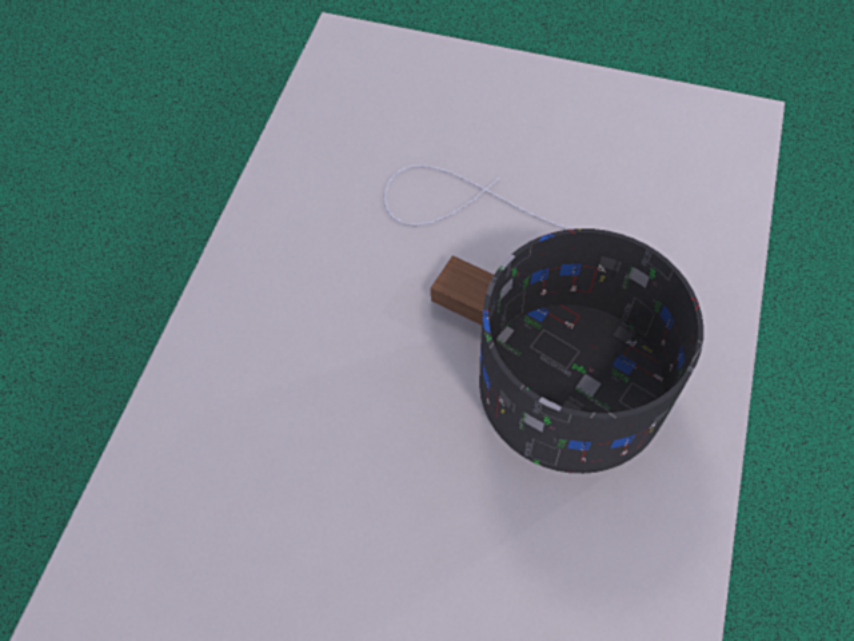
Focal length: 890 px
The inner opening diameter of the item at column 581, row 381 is 0.169 m.
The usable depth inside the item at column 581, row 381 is 0.117 m.
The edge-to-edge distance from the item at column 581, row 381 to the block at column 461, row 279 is 0.006 m.
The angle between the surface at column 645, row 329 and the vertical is 2 degrees.
